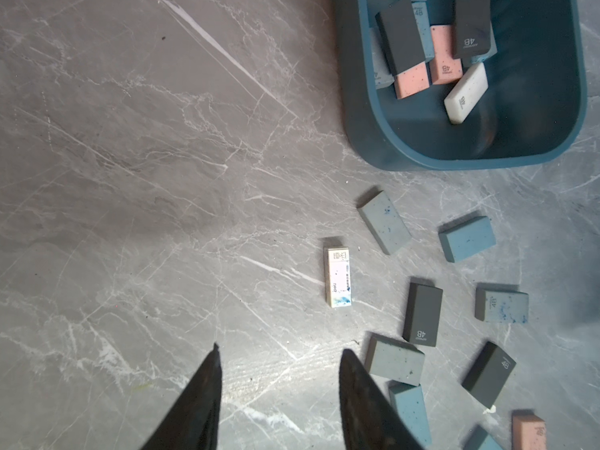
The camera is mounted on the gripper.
<question>Reading the photo right to left like a line of Arabic text, do you come to the white sleeved eraser at (471,87) after or before the photo's centre?</question>
<answer>before</answer>
<question>Reading the camera's view from left to right, is the gripper reached after the blue speckled eraser at (468,239)?</question>
<answer>no</answer>
<question>Would shifting the gripper slightly rightward, as seen by the camera, bring it nearer to the blue speckled eraser at (468,239)?</question>
<answer>yes</answer>
